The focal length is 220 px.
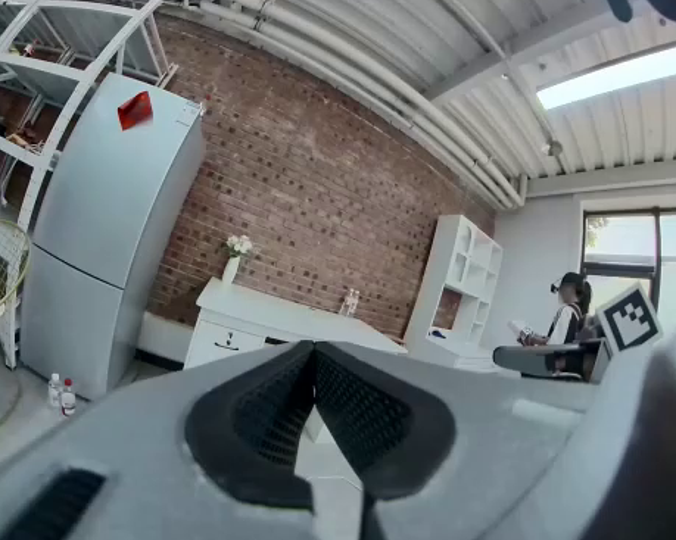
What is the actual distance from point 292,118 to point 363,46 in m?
0.937

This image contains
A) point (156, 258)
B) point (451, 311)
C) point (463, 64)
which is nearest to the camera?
point (156, 258)

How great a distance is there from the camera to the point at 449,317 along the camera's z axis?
250.5cm

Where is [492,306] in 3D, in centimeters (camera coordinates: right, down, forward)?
(193.4, 51.2, 257.0)

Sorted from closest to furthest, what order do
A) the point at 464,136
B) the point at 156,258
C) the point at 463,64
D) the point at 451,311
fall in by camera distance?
1. the point at 156,258
2. the point at 463,64
3. the point at 464,136
4. the point at 451,311

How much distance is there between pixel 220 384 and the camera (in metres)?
0.069

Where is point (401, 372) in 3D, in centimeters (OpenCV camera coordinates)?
(2.4, 4.0, 8.3)

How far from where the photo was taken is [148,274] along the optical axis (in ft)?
3.168

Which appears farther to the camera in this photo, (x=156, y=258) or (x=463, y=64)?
(x=463, y=64)

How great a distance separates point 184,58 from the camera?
944 millimetres

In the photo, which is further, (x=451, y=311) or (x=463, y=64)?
(x=451, y=311)

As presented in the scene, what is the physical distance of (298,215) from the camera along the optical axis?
5.149 feet

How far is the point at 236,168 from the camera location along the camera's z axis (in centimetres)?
130.9

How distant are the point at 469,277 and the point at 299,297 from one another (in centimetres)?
170.0

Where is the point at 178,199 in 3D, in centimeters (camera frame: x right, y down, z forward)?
(-89.7, -37.6, 102.4)

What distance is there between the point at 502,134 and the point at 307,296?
8.601 feet

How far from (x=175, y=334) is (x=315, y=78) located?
7.450 feet

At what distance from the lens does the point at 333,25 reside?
1.142m

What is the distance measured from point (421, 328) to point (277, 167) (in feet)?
6.060

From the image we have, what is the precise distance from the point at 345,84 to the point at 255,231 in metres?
1.369

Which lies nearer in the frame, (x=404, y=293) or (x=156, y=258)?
(x=156, y=258)

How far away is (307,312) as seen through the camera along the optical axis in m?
1.483

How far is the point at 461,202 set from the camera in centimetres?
244.6
